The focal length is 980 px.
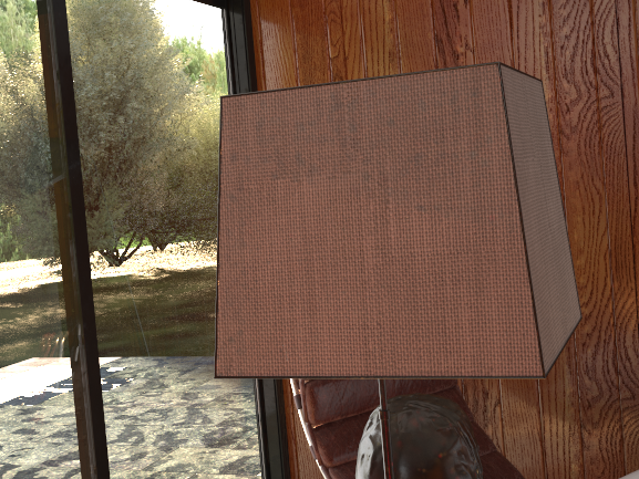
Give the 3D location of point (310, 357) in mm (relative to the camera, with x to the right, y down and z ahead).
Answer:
(-9, 111, 925)

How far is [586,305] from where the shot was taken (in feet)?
9.92

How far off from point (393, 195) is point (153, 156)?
6.43 feet

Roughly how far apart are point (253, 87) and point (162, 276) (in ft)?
2.73

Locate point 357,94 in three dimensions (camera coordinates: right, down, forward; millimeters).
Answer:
(34, -134, 907)

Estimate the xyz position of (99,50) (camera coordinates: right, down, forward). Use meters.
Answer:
(-0.58, -0.49, 2.53)

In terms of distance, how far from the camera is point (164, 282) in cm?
279

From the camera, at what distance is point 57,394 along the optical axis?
221 cm

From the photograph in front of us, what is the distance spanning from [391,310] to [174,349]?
2.00 metres

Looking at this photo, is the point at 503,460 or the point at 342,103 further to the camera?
the point at 503,460

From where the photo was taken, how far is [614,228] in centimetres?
298

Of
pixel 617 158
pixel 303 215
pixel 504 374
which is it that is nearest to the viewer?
pixel 504 374

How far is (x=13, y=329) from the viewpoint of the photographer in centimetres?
208

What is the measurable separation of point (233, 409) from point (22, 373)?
115cm

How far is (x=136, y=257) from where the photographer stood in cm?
266

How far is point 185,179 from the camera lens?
9.65 ft

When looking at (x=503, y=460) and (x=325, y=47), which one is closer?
(x=503, y=460)

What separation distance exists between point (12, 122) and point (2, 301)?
0.39 meters

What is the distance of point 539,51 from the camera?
118 inches

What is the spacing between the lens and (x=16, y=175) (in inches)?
83.3

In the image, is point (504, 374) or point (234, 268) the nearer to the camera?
point (504, 374)

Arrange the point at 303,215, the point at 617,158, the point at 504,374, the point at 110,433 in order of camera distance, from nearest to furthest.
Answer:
the point at 504,374
the point at 303,215
the point at 110,433
the point at 617,158

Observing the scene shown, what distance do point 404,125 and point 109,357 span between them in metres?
1.77
